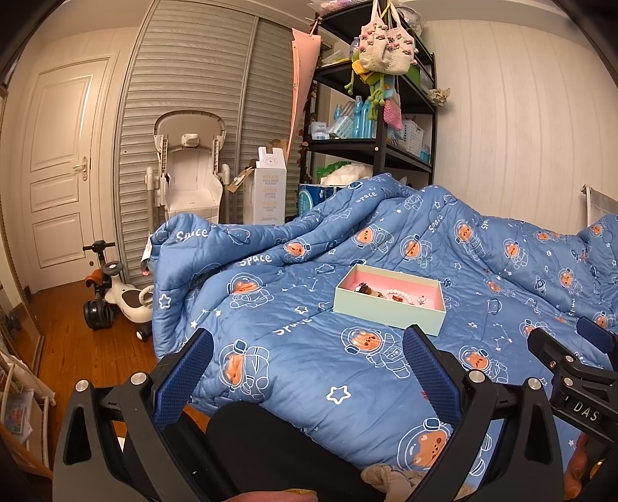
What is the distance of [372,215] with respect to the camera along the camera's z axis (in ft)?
2.330

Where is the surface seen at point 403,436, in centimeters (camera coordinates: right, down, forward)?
(9.7, 17.9, 17.8)

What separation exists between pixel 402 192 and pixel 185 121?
128.4cm

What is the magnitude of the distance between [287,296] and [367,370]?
21.6 centimetres

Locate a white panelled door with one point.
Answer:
[58, 166]

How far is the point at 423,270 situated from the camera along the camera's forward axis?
608 mm

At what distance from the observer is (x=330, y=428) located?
0.206 meters

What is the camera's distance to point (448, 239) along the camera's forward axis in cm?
62.7

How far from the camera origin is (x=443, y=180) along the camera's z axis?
1373 mm

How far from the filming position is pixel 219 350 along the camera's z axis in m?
0.322

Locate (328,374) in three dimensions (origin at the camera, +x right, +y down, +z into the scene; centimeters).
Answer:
(2.5, 13.7, 26.1)

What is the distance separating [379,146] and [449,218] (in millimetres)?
452

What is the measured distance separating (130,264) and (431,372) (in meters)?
1.676

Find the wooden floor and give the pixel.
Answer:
[70,340]

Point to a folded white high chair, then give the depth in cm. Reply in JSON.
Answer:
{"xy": [189, 170], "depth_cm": 129.9}

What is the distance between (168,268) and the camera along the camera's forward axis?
1.288 ft

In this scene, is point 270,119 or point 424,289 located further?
point 270,119

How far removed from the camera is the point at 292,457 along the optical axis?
185mm

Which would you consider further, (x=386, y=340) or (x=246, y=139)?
(x=246, y=139)

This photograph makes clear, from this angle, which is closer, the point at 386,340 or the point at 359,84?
the point at 386,340
